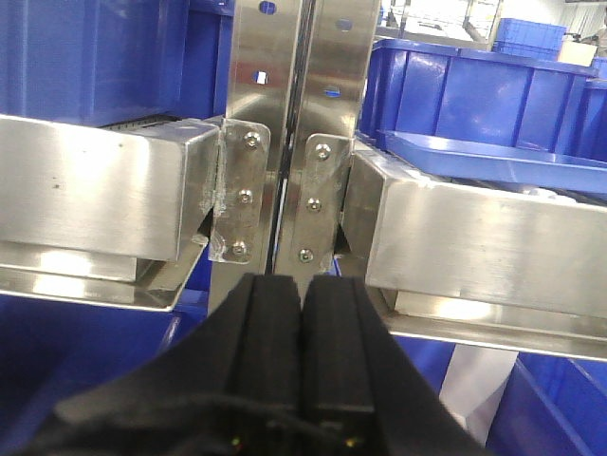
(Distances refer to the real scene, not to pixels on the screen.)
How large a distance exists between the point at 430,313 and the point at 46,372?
0.767 meters

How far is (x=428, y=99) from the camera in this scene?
738mm

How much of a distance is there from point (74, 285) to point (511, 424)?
902 mm

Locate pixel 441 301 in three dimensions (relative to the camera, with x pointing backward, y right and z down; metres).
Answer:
(-0.292, 0.093, 0.059)

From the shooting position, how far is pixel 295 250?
1.316ft

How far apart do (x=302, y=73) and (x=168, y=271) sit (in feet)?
0.580

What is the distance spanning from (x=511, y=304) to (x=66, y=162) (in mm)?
266

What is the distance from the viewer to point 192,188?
27.3 cm

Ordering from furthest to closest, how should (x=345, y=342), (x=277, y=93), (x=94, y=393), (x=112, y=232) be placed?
(x=277, y=93) → (x=112, y=232) → (x=345, y=342) → (x=94, y=393)

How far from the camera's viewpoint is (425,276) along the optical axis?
275mm

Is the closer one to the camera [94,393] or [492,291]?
[94,393]

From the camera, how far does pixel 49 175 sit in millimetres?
248

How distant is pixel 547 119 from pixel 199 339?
82.6cm

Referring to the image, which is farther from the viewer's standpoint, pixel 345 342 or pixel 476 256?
pixel 476 256

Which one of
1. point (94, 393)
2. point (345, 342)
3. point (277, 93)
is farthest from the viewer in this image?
point (277, 93)

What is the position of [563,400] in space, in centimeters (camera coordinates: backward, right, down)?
(-89.4, 51.8, 36.9)

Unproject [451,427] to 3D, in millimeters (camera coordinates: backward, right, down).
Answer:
(-66, 22, 31)

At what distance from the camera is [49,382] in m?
0.806

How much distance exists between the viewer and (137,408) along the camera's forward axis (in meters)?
0.061

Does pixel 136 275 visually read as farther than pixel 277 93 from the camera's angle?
No

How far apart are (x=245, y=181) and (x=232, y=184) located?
0.033ft

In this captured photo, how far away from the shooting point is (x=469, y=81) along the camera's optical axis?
29.14 inches

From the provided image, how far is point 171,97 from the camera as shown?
0.650m
